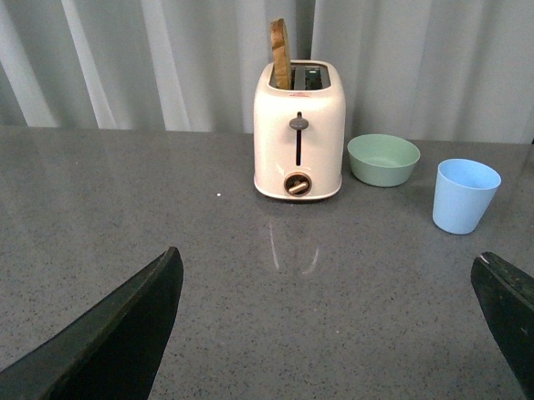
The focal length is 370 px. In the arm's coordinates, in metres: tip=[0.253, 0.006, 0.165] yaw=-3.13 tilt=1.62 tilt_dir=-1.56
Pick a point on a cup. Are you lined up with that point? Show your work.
Cup: at (463, 208)
Where the gripper would land if lowered straight down: below the image
Offset right in the image ≈ 0.221 m
Offset up in the image ≈ 0.325 m
Image right, in the arm's axes = (cos(yaw), sin(yaw)) = (cos(-3.13), sin(-3.13)) = (-1.000, -0.012)
Image up, in the arm's axes = (-sin(yaw), cos(yaw)) = (0.012, -1.000)
Move = offset right × image right + offset up × image up = 0.221 × (-1.000, -0.012) + 0.325 × (0.012, -1.000) = (-0.217, -0.328) m
Goal = tip + move = (0.253, 0.006) + (-0.217, -0.328) = (0.036, -0.322) m
Distance to move = √((-0.217)² + (-0.328)²) = 0.393 m
Lined up (within 0.02 m)? 0.393 ≥ 0.02, so no
